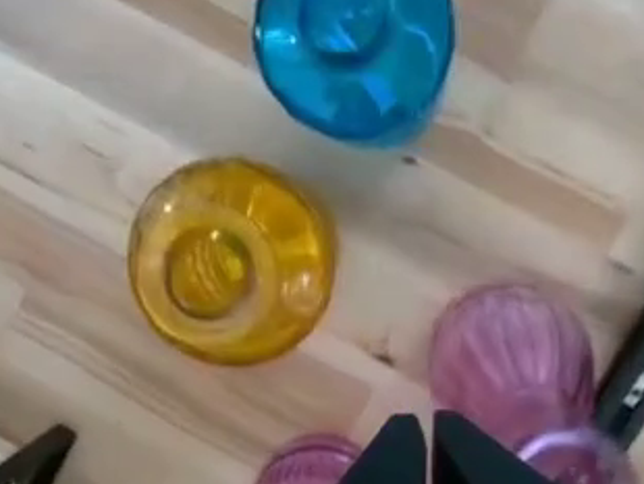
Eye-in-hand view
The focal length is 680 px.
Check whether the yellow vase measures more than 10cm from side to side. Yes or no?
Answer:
no
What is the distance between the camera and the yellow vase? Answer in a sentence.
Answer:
The scene depth at the yellow vase is 21.2cm.
